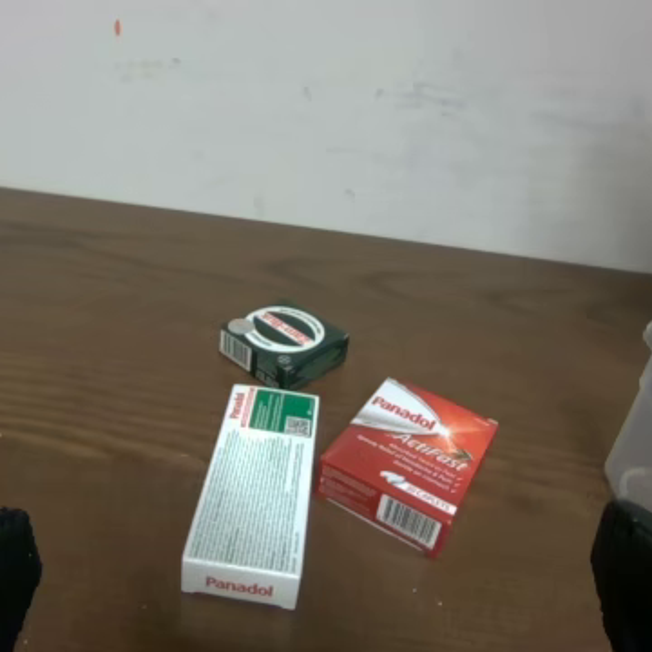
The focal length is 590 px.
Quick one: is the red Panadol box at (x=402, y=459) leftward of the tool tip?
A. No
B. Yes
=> A
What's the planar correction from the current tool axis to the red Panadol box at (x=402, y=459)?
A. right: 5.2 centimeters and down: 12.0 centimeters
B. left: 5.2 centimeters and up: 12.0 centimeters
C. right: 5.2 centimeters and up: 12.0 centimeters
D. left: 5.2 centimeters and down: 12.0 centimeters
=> A
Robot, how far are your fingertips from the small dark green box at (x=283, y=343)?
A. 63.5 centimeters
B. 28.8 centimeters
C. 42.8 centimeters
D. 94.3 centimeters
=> B
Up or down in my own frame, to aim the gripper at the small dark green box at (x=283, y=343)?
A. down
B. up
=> A
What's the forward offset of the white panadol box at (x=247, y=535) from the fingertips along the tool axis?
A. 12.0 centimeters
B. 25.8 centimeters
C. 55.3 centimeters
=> A
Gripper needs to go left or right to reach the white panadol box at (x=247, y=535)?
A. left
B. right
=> A
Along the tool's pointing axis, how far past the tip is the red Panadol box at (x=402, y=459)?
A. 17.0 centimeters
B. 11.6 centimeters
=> A
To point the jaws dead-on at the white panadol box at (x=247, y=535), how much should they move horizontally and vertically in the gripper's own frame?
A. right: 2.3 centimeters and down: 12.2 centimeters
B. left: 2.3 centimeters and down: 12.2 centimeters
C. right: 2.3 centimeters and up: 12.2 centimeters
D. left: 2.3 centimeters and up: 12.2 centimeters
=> B
